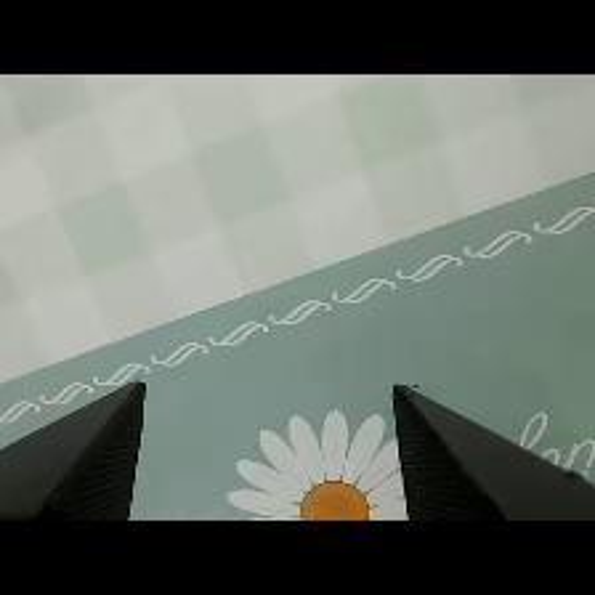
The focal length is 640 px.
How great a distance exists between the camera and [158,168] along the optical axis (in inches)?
12.74

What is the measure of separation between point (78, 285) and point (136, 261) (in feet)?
0.116

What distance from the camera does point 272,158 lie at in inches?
12.48

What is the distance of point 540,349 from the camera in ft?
1.056

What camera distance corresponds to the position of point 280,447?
346 millimetres

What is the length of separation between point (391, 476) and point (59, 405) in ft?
0.614

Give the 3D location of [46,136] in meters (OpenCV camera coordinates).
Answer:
(-0.118, -0.088, 0.326)

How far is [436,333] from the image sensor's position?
32.6cm

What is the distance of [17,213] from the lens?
33.6 centimetres

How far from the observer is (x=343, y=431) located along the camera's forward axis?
13.42 inches

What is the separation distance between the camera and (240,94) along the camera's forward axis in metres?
0.312

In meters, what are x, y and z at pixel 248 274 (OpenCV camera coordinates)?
(-0.015, -0.017, 0.330)

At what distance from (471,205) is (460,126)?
0.038 meters

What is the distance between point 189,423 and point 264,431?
41 millimetres

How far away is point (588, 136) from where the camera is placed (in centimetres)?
30.0

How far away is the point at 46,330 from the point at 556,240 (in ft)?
0.881

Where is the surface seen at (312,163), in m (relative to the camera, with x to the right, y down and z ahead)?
(0.017, -0.071, 0.316)

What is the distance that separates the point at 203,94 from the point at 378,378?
6.66 inches
